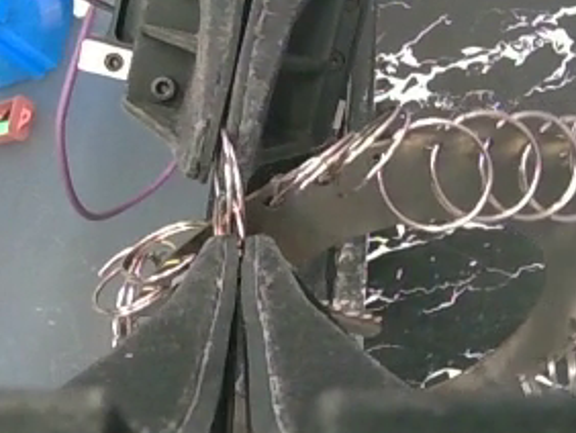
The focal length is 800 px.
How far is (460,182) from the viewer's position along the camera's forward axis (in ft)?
0.65

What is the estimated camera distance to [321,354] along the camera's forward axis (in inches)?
3.54

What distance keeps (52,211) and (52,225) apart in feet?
0.06

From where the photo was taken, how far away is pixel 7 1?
0.88 metres

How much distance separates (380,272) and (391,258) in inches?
0.50

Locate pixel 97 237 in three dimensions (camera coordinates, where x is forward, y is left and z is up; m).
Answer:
(0.773, 0.185, -0.020)

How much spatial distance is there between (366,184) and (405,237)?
1.311ft

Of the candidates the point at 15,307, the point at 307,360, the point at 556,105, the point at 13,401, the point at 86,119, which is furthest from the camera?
the point at 86,119

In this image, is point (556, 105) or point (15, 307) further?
point (15, 307)

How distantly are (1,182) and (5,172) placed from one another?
13 mm

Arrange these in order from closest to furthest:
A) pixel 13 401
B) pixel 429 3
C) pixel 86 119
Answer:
pixel 13 401
pixel 429 3
pixel 86 119

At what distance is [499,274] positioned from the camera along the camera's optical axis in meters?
0.54

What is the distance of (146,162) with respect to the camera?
0.78 meters

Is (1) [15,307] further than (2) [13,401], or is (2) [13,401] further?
(1) [15,307]

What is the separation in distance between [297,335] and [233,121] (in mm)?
94

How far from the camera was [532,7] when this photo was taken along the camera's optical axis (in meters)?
0.61

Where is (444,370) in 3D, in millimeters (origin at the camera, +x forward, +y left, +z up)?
(534, -101, -99)

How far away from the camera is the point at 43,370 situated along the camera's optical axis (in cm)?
73.7

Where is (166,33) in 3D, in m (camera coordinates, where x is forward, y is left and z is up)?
(0.211, 0.033, 0.049)

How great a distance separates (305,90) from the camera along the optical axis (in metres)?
0.21

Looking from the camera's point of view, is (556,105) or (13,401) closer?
(13,401)

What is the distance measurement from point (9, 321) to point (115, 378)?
0.76m

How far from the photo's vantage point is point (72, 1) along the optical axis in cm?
97.2
